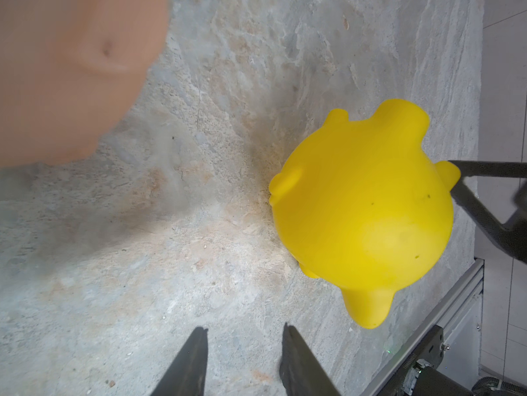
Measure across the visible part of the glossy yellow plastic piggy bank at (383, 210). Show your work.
True size: about 10.1 cm
Endpoints: (306, 138), (436, 260)
Apparent size = sqrt((436 - 306)^2 + (260 - 138)^2) = 178 px
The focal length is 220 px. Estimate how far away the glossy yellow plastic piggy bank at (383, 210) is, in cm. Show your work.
Distance = focal length * true size / apparent size = 220 * 10.1 / 178 = 12.5 cm
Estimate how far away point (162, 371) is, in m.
0.153
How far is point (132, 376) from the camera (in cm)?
14.3
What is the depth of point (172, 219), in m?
0.144
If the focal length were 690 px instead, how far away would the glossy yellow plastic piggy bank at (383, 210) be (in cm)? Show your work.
Distance = focal length * true size / apparent size = 690 * 10.1 / 178 = 39.2 cm
